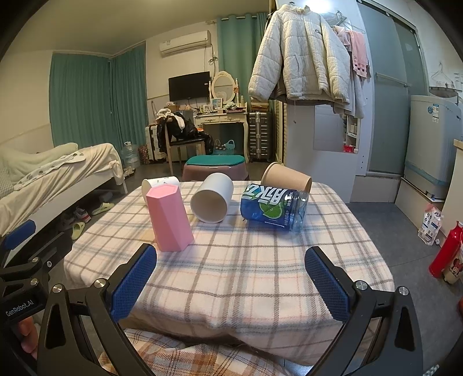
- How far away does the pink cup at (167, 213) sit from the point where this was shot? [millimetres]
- I'd say 241 millimetres.
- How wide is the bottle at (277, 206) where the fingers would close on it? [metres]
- Just about 0.060 metres.
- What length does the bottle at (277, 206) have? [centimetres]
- close to 10.7 centimetres
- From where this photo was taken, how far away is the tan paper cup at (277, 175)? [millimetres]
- 341 millimetres or so.
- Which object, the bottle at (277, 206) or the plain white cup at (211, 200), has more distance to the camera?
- I'd go with the plain white cup.
